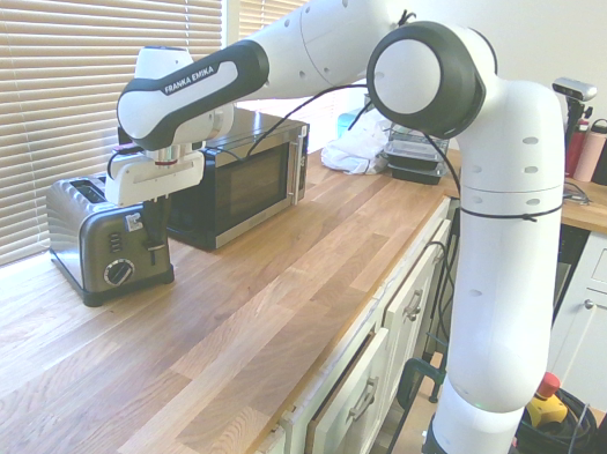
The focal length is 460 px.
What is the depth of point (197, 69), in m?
0.573
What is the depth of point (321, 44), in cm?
52.7
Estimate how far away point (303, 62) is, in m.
0.548
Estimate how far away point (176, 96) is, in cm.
59.5
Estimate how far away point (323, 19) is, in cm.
51.9
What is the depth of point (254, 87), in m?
0.563
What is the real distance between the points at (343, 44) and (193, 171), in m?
0.466
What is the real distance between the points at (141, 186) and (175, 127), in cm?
19.6
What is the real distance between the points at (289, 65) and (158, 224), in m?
0.453
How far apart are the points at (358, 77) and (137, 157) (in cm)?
41.5
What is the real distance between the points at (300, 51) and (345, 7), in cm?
7.2
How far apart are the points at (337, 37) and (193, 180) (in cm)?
47.8
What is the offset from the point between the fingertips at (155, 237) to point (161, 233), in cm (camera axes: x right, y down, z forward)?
1.3, -0.7, -0.6
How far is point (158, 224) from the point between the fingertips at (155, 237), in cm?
3.5
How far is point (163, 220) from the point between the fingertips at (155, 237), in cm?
4.2
